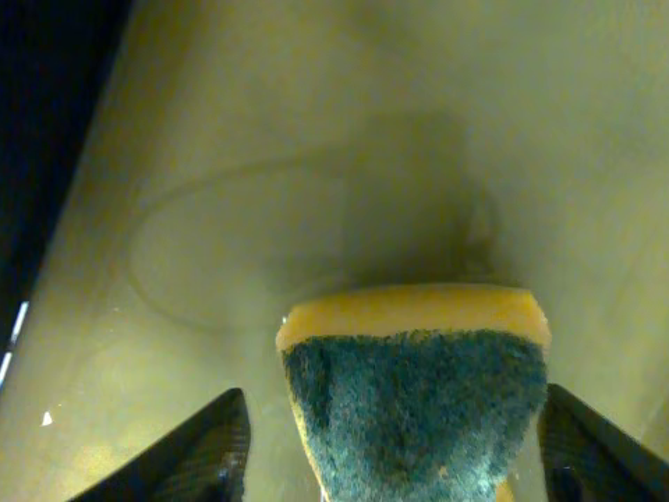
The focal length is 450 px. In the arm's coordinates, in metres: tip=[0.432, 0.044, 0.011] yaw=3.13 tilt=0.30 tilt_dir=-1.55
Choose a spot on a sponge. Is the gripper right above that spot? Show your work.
Sponge: pixel (416, 374)
Where the gripper would land: (393, 412)
Offset right in the picture ≈ 0.004 m
Offset up in the picture ≈ 0.014 m
Picture right, in the arm's axes = (cos(yaw), sin(yaw)) = (cos(3.13), sin(3.13)) = (-1.000, 0.012)
Picture up, in the arm's axes = (-sin(yaw), cos(yaw)) = (-0.012, -1.000)
Move = offset right × picture right + offset up × picture up = 0.004 × (-1.000, 0.012) + 0.014 × (-0.012, -1.000) = (-0.004, -0.014) m
Target = tip + move = (0.432, 0.044) + (-0.004, -0.014) = (0.428, 0.030) m
Length of the move = √((-0.004)² + (-0.014)²) = 0.015 m
Lined up (within 0.02 m)? 0.015 < 0.02, so yes
